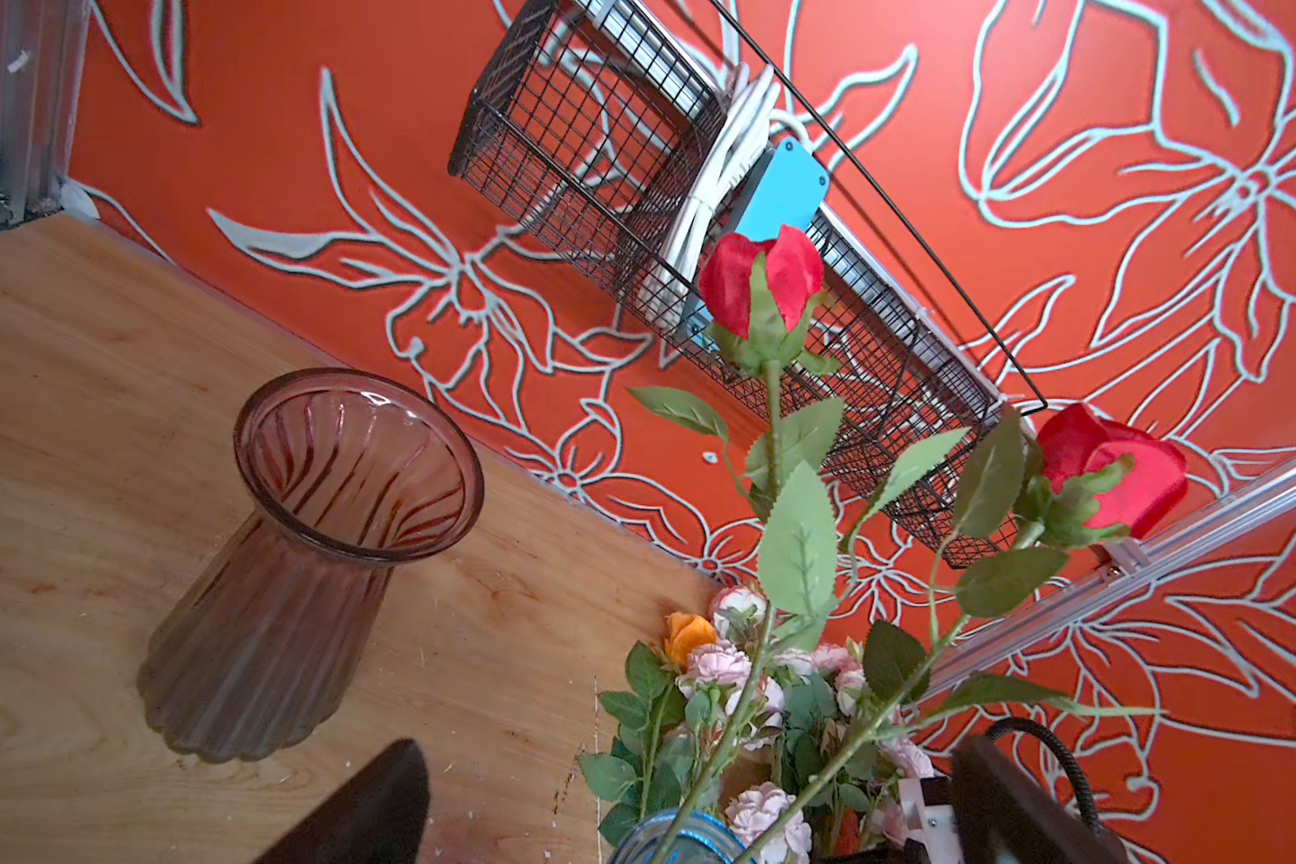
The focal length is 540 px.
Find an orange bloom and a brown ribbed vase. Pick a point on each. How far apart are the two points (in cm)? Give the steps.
Orange bloom: pixel (690, 631), depth ≈ 56.1 cm
Brown ribbed vase: pixel (362, 472), depth ≈ 26.3 cm
Offset in the image plane ≈ 23.2 cm
Depth offset = 56.1 - 26.3 = 29.8 cm
Distance = sqrt(offset in the image plane^2 + depth offset^2) = sqrt(23.2^2 + 29.8^2) = 37.8 cm
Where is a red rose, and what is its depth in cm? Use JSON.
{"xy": [1083, 442], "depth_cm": 23.2}
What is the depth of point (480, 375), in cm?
56.9
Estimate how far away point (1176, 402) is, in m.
0.609
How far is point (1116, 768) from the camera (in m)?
0.685
